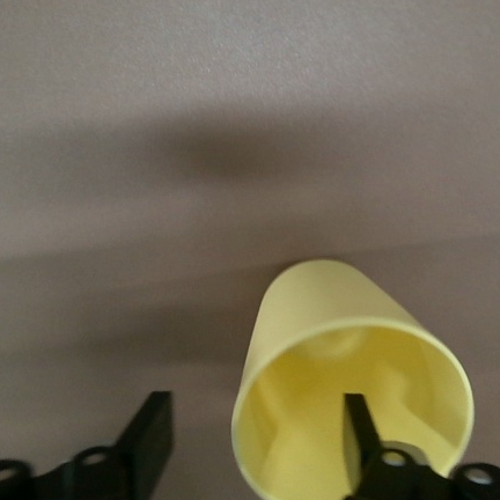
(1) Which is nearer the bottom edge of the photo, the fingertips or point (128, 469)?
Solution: point (128, 469)
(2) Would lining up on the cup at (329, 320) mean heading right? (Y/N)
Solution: Y
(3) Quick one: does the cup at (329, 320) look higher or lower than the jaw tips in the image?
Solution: higher
